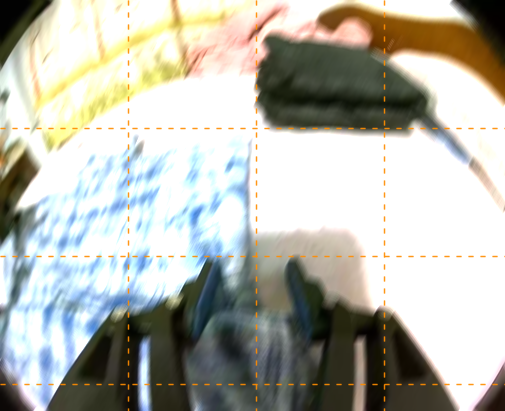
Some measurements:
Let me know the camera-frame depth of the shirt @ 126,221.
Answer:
About 17.4 centimetres.
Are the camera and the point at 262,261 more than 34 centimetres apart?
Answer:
No.
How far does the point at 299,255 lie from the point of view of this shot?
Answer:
About 13.8 centimetres.
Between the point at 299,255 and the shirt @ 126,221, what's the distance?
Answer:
About 17.3 centimetres.
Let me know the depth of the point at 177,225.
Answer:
About 16.2 centimetres.
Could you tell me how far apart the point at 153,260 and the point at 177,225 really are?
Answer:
About 3.9 centimetres.
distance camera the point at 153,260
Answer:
About 13.8 centimetres.
